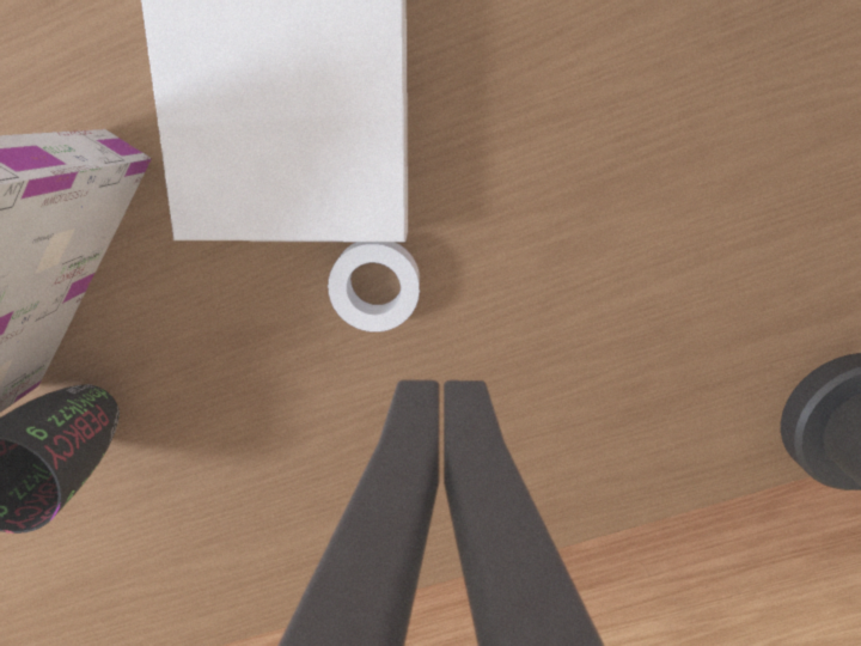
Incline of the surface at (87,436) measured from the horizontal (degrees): 86 deg
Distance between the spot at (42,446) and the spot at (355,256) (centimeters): 19.2 centimeters
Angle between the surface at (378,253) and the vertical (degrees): 90 deg
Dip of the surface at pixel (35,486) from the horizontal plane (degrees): 86 deg
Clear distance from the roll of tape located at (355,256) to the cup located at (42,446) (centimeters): 15.8 centimeters
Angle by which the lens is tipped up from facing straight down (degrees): 19 deg
